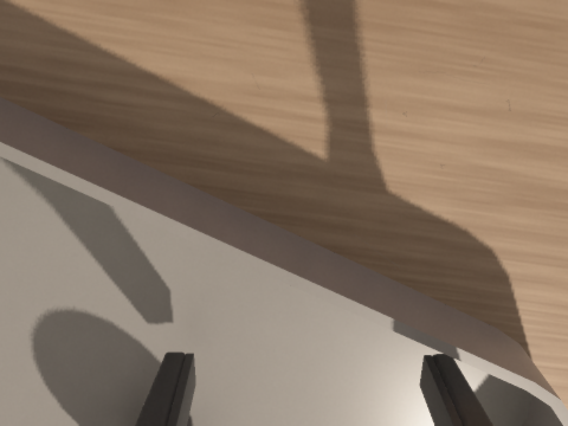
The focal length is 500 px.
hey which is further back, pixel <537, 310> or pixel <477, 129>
Pixel <537, 310>.

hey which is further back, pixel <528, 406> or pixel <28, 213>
Pixel <528, 406>.

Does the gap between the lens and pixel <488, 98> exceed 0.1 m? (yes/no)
Yes.

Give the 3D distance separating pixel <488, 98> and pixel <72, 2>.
0.113 m.

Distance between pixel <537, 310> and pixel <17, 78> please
0.172 m.

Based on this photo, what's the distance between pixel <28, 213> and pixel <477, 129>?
0.131 m.

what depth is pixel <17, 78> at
0.134 m.

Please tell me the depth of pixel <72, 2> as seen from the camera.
0.127 m.

